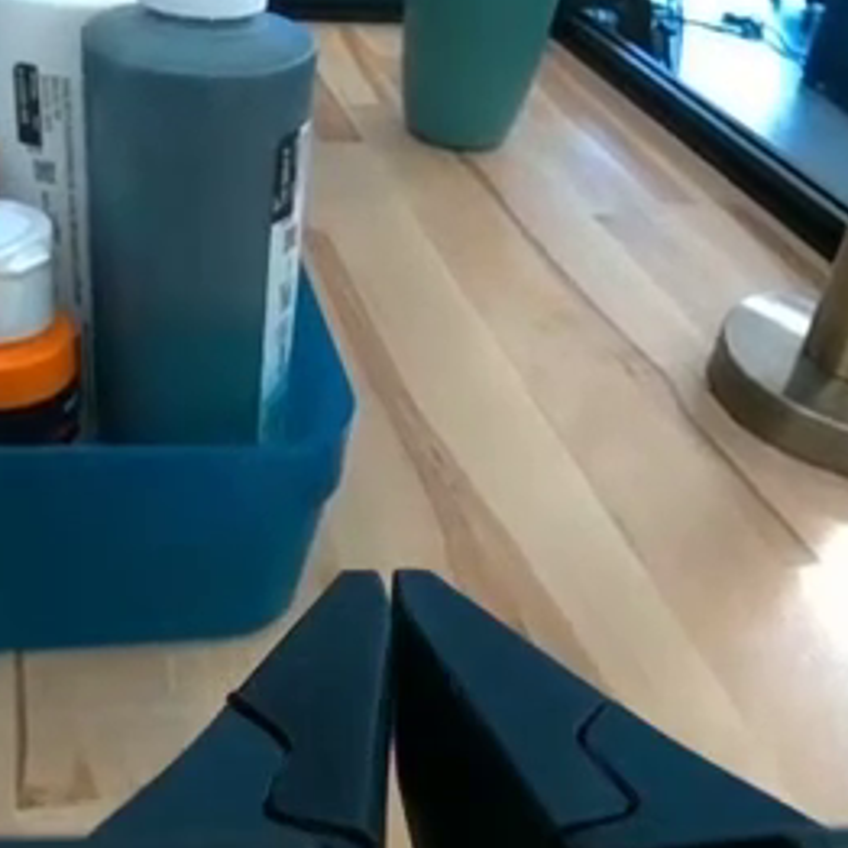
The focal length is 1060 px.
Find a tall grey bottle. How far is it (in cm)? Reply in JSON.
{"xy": [195, 63], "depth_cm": 20.3}
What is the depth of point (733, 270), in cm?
46.6
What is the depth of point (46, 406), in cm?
23.1
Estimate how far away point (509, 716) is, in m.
0.073
